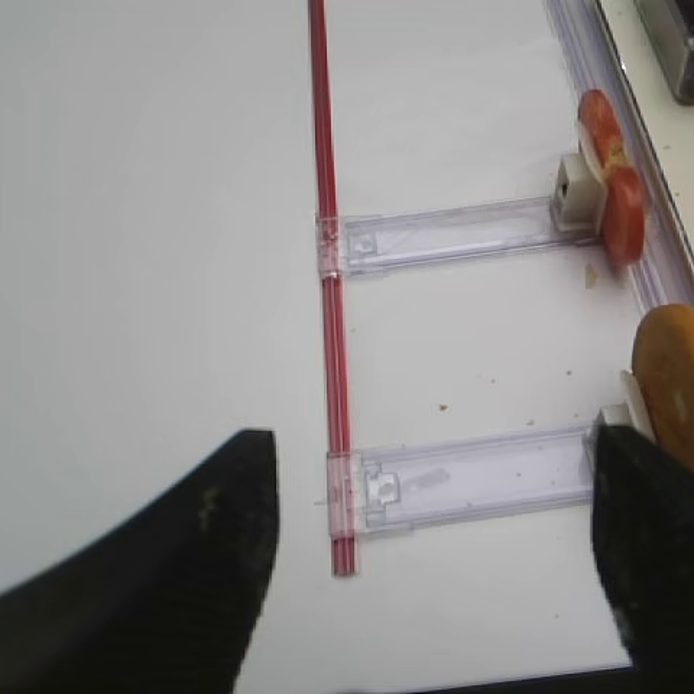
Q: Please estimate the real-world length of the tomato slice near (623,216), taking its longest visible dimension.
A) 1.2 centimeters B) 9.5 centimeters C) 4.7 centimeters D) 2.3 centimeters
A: C
